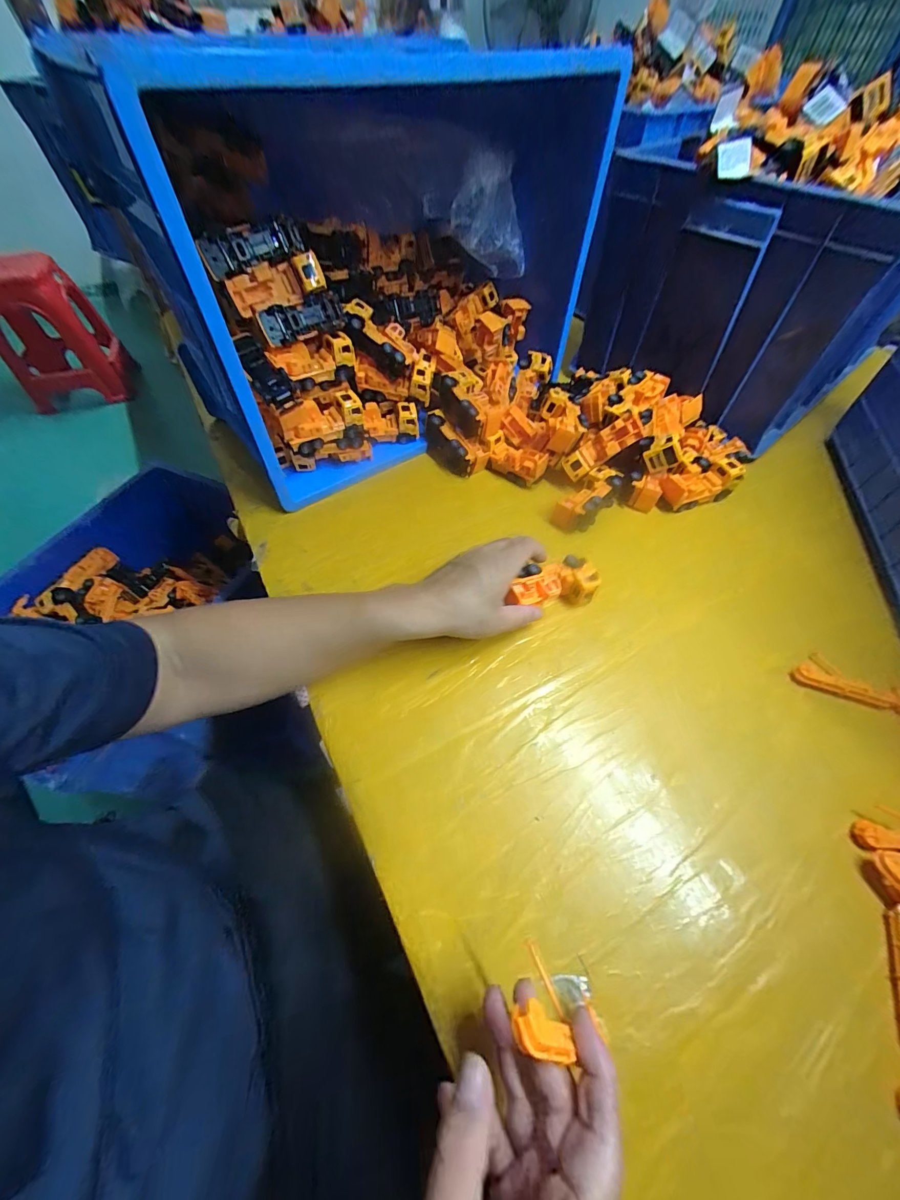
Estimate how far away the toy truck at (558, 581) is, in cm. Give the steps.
Opposite edges: (510, 588), (599, 582)
Real size: about 9.6 cm
Size in pixels = sqrt((599 - 510)^2 + (588 - 582)^2) = 89 px
Focal length: about 400 px
Depth = focal length * real size / size in pixels = 400 * 9.6 / 89 = 43.1 cm
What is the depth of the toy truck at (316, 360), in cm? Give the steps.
Opposite edges: (267, 358), (354, 348)
Real size: about 10.7 cm
Size in pixels = sqrt((354 - 267)^2 + (358 - 348)^2) = 88 px
Depth = focal length * real size / size in pixels = 400 * 10.7 / 88 = 48.6 cm
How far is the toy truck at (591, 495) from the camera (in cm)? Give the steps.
Opposite edges: (558, 527), (619, 473)
Real size: about 10.5 cm
Size in pixels = sqrt((619 - 558)^2 + (527 - 473)^2) = 81 px
Depth = focal length * real size / size in pixels = 400 * 10.5 / 81 = 51.9 cm
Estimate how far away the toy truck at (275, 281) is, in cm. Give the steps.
Opposite edges: (229, 297), (323, 273)
Real size: about 10.4 cm
Size in pixels = sqrt((323 - 229)^2 + (297 - 273)^2) = 97 px
Depth = focal length * real size / size in pixels = 400 * 10.4 / 97 = 42.9 cm
